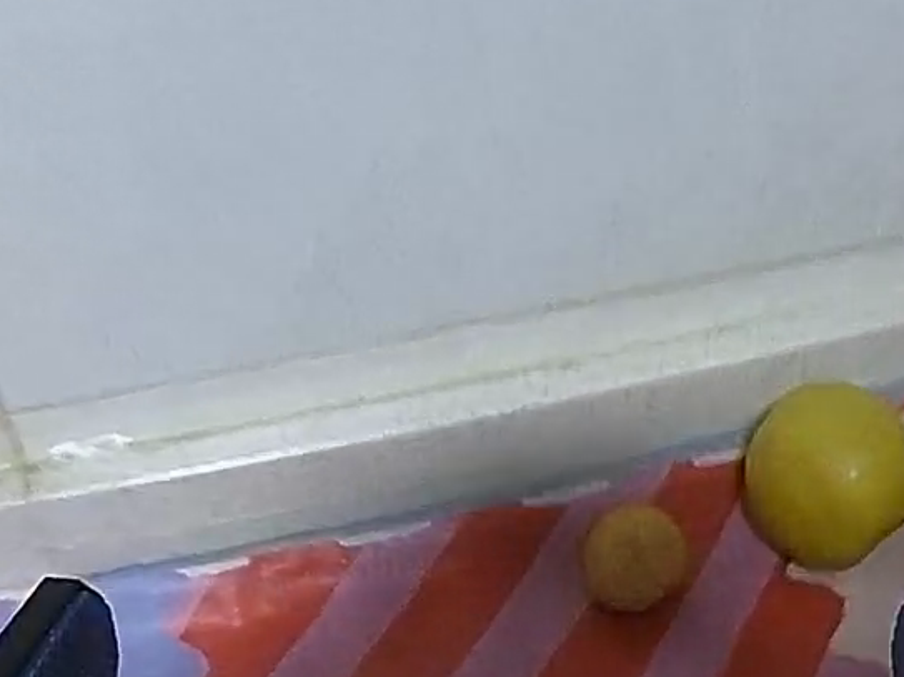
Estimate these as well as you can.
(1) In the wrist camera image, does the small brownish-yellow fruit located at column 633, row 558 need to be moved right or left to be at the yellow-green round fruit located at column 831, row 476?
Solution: right
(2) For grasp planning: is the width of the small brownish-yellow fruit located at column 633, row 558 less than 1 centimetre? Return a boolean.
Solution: false
